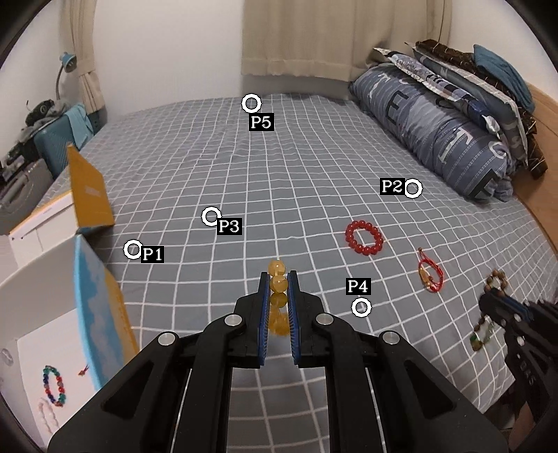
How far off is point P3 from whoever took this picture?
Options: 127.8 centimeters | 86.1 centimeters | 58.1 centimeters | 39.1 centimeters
39.1 centimeters

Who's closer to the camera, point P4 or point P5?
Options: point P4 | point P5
point P4

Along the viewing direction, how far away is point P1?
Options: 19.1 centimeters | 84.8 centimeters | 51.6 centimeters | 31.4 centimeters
31.4 centimeters

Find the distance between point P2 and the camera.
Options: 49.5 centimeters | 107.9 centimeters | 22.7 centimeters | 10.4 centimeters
49.5 centimeters

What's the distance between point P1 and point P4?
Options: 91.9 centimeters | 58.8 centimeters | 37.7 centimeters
37.7 centimeters

